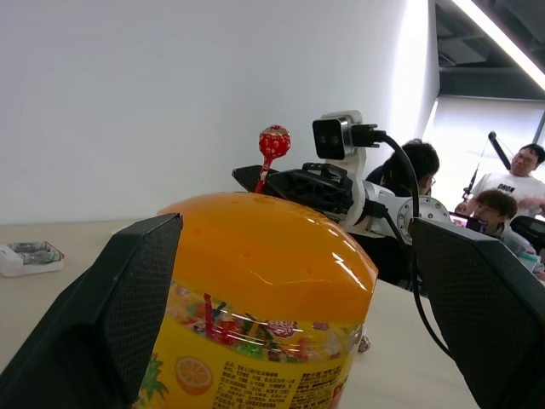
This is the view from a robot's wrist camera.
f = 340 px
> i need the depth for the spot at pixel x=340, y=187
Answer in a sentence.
Relative to the camera, the spot at pixel x=340, y=187 sits at a depth of 31.6 cm.
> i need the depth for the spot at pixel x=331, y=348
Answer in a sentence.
Relative to the camera, the spot at pixel x=331, y=348 sits at a depth of 16.1 cm.
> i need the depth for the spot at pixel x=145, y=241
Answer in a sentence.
Relative to the camera, the spot at pixel x=145, y=241 sits at a depth of 7.3 cm.
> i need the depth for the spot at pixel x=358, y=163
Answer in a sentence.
Relative to the camera, the spot at pixel x=358, y=163 sits at a depth of 33.5 cm.
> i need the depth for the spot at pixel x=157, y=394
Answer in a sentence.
Relative to the camera, the spot at pixel x=157, y=394 sits at a depth of 16.8 cm.
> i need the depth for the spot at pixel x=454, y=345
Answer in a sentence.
Relative to the camera, the spot at pixel x=454, y=345 sits at a depth of 7.7 cm.
